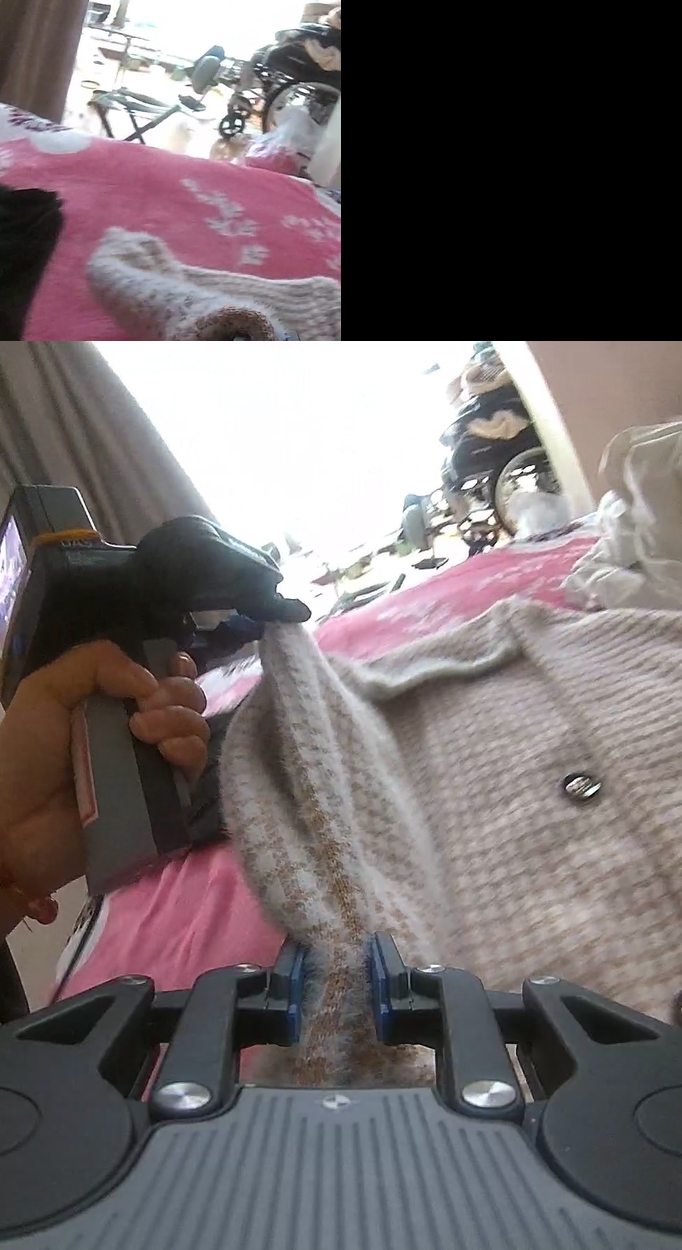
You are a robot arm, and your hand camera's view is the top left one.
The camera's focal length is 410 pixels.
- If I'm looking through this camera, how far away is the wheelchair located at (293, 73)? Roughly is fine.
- approx. 1.8 m
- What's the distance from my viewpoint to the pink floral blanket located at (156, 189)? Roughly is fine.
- approx. 0.5 m
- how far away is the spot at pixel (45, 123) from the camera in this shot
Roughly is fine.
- approx. 0.6 m
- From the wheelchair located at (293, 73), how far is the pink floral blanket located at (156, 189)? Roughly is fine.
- approx. 1.5 m
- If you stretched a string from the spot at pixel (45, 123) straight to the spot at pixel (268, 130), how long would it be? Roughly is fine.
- approx. 1.4 m
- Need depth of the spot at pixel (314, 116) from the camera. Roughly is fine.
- approx. 1.8 m
